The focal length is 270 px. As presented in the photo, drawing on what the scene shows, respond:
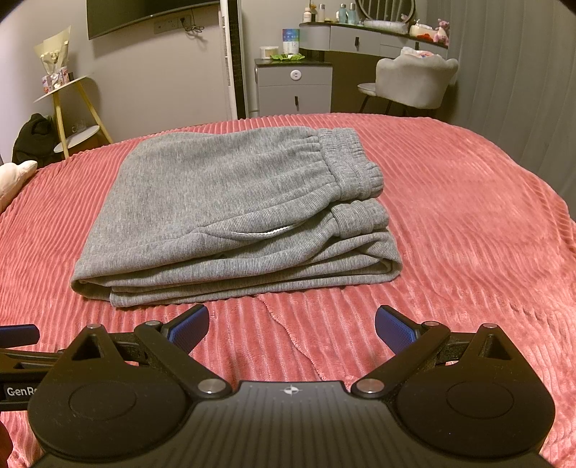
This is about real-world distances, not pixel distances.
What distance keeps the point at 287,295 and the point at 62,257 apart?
36.4 cm

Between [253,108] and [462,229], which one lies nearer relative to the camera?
[462,229]

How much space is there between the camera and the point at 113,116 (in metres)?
1.517

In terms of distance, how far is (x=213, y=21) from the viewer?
126.9 centimetres

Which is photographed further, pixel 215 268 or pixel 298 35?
pixel 298 35

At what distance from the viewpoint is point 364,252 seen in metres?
0.257

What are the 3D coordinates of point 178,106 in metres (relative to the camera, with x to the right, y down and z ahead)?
(-0.821, -1.017, 1.622)

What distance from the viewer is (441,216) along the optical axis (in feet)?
1.162

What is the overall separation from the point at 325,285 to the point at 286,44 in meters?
1.781

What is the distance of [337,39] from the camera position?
119.1cm

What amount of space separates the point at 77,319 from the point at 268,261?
24.7cm

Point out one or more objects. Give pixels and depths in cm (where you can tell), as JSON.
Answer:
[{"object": "pink ribbed blanket", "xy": [468, 223], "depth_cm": 35.1}, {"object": "elastic waistband", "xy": [351, 164]}]

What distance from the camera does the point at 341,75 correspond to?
1393 mm

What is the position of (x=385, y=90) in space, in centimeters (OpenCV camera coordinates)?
(51.3, -89.2, 127.8)

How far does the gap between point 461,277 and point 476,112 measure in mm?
1520

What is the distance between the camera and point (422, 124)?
0.638 metres

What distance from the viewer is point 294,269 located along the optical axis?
25.2cm
